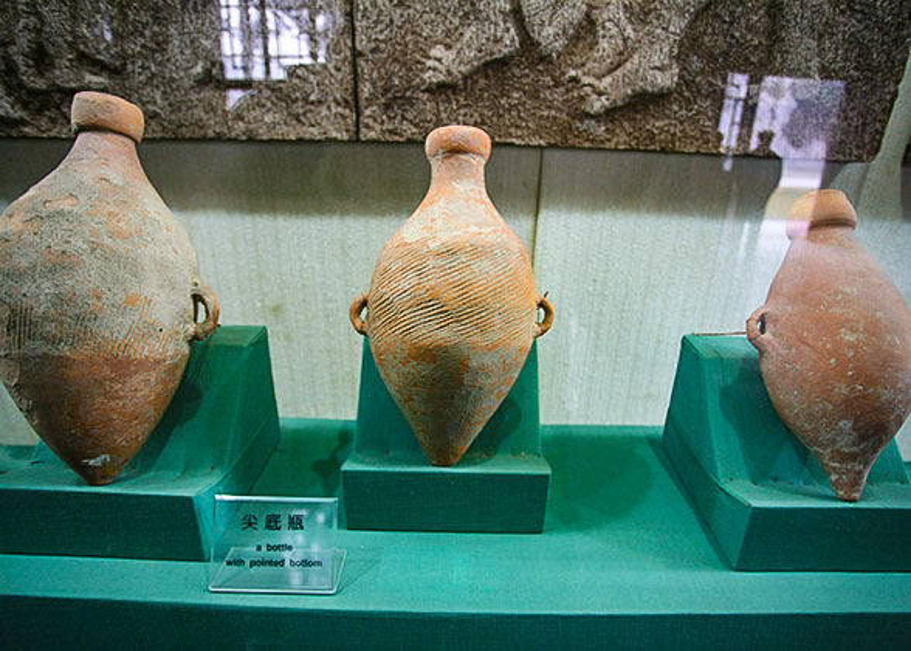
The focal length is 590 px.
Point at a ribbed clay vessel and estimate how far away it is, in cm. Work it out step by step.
Location: (453, 303)
Endpoints: (443, 464), (462, 129)
Apparent span = √((462 - 443)² + (464 - 129)²) = 336 px
Physical span ≈ 31.4 cm
Distance from the camera = focal length · physical span / apparent span = 590 · 31.4 / 336 = 55.1 cm
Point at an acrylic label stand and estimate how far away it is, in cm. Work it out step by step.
Location: (275, 546)
Endpoints: (213, 543), (344, 551)
Apparent span = √((344 - 213)² + (551 - 543)²) = 131 px
Physical span ≈ 12.2 cm
Distance from the camera = focal length · physical span / apparent span = 590 · 12.2 / 131 = 54.9 cm
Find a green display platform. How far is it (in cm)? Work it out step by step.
Location: (456, 489)
Endpoints: (343, 467), (549, 467)
Apparent span = 549 - 343 = 206 px
Physical span ≈ 21.5 cm
Distance from the camera = focal length · physical span / apparent span = 590 · 21.5 / 206 = 61.6 cm
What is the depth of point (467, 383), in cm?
55.6
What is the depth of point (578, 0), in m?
0.676
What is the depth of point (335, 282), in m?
0.833
